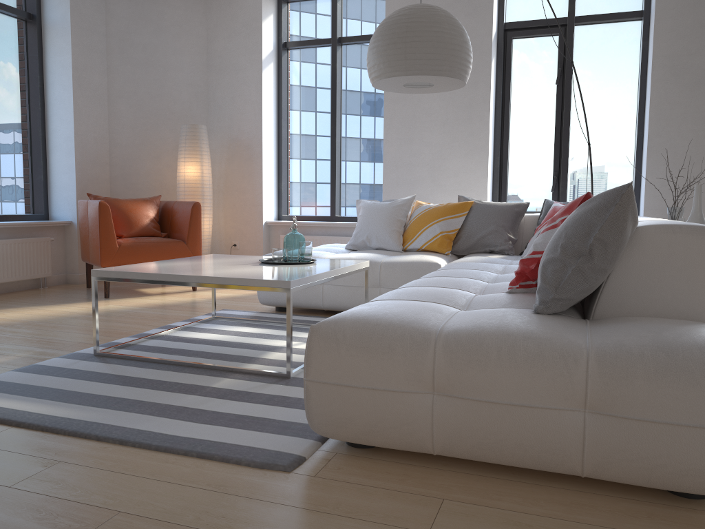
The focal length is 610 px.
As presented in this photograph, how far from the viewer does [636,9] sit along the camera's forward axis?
5.44m

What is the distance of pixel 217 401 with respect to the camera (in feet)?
7.76

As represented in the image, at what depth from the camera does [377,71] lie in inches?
132

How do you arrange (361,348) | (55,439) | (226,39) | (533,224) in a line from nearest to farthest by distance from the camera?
(361,348)
(55,439)
(533,224)
(226,39)

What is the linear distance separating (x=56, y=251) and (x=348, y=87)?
3306mm

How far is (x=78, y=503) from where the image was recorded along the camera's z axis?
1.58 m

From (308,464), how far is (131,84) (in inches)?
211

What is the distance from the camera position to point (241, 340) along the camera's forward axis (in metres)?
3.43

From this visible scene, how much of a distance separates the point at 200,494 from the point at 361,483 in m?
0.44

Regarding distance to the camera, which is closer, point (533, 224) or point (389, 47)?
point (389, 47)

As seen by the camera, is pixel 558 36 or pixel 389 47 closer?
pixel 389 47

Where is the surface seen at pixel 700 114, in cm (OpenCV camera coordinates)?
(282, -121, 494)

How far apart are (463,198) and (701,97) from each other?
2.15m

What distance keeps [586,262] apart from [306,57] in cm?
528

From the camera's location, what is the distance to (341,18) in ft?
20.9

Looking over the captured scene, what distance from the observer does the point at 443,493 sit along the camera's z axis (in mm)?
1656

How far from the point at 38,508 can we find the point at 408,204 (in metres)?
3.61

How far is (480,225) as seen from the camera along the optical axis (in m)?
4.46

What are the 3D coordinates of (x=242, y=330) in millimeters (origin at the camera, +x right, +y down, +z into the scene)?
(-667, 399, 3708)

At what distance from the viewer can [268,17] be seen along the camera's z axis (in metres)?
6.30

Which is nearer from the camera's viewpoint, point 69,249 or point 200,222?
point 200,222

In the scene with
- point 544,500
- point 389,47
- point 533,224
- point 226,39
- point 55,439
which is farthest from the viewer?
point 226,39

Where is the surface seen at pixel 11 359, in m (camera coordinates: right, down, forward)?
(-1.68, 0.47, 3.01)
